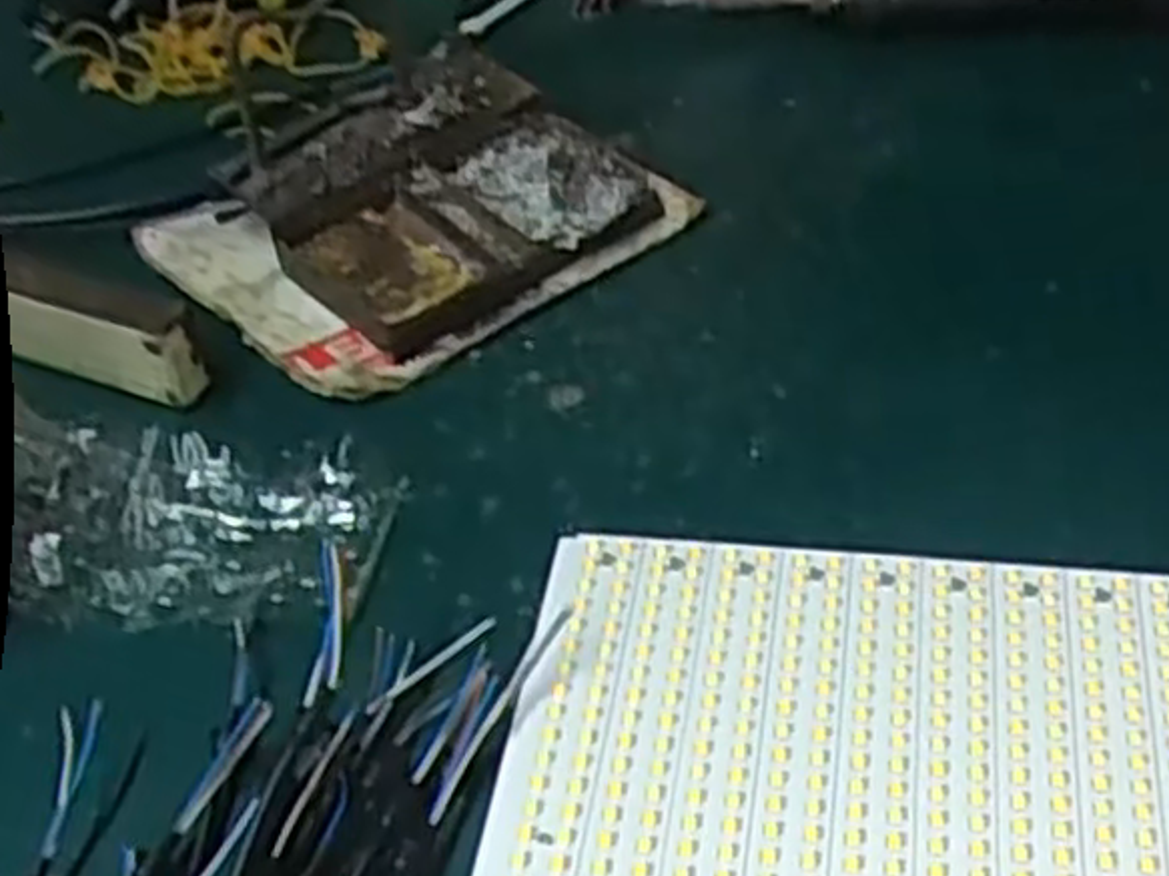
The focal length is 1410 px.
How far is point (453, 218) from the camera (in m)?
0.438
